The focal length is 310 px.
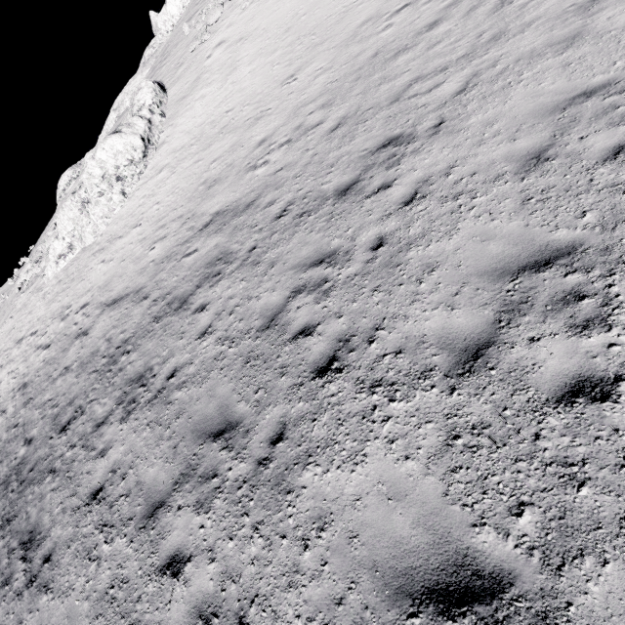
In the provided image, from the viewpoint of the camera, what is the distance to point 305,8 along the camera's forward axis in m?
17.4

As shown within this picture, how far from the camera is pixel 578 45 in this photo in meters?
6.82

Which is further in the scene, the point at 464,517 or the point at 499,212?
the point at 499,212

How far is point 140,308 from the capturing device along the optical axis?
1139cm

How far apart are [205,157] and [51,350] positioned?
12.2 meters

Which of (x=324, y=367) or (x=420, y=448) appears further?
(x=324, y=367)

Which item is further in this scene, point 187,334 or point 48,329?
point 48,329

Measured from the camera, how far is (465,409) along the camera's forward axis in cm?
379

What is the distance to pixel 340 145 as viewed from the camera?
32.7 feet

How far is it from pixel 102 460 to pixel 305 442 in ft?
18.7

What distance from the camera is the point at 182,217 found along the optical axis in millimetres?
14109

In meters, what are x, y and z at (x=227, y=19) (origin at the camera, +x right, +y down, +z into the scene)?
(-6.05, -20.76, 22.11)

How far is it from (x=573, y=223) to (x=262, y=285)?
608 centimetres

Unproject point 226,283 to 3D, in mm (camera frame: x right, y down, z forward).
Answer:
(-2454, -818, 8875)

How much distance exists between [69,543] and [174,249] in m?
9.72

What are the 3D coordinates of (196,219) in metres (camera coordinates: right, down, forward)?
(-4.83, -3.90, 13.05)

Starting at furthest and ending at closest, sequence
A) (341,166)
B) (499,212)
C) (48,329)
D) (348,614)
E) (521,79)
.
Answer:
(48,329) > (341,166) > (521,79) > (499,212) > (348,614)

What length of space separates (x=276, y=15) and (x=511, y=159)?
20719 millimetres

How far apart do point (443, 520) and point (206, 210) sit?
13.0m

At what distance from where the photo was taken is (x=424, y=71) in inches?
386

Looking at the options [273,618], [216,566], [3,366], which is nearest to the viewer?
[273,618]

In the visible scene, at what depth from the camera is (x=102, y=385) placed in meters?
9.66

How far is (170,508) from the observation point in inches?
207
